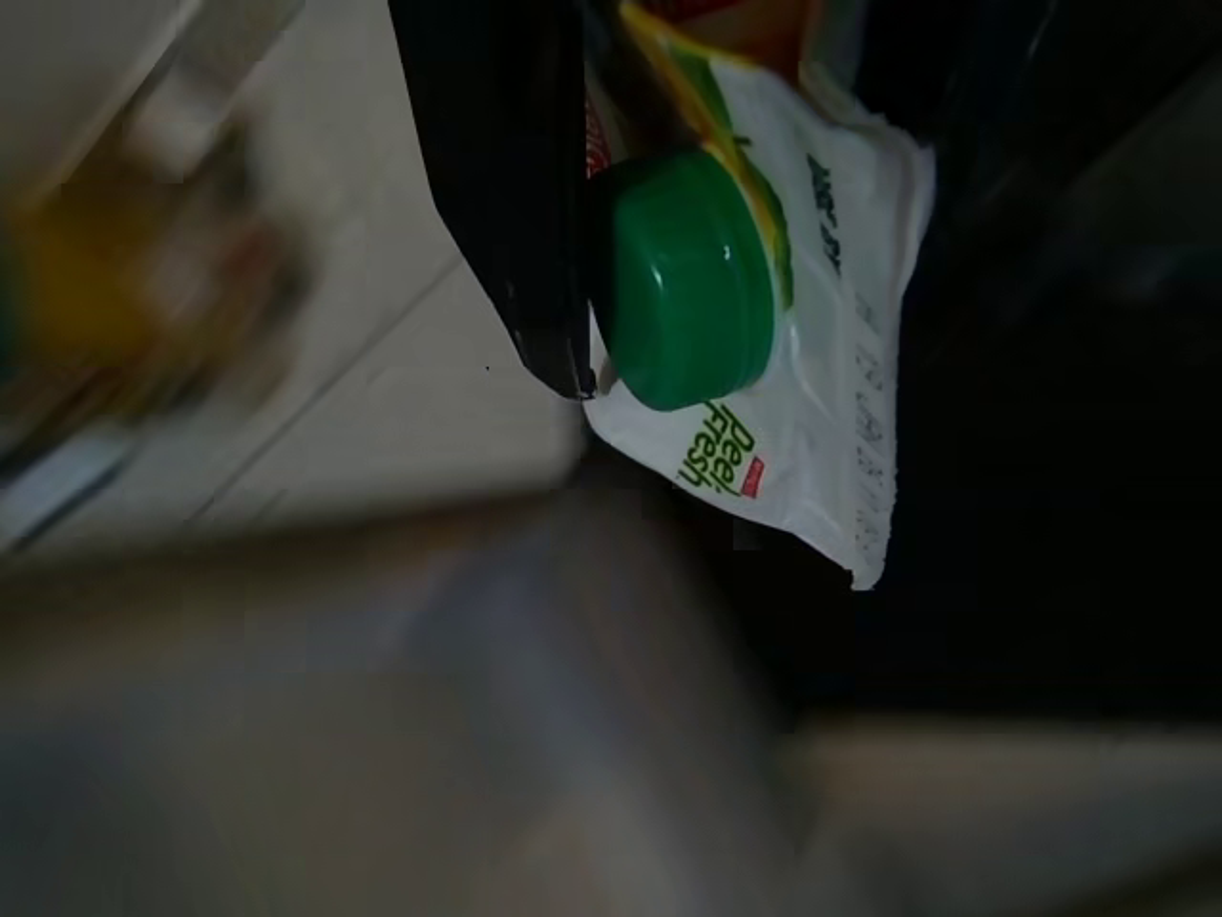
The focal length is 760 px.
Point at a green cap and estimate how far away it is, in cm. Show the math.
Pixel: (692, 279)
Endpoints: (644, 160), (714, 398)
Size in the image = sqrt((714 - 644)^2 + (398 - 160)^2) = 248 px
Real size ≈ 2.5 cm
Distance from the camera = focal length * real size / size in the image = 760 * 2.5 / 248 = 7.7 cm
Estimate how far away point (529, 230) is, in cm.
7.3
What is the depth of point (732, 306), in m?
0.073
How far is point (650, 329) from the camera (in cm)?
7.4
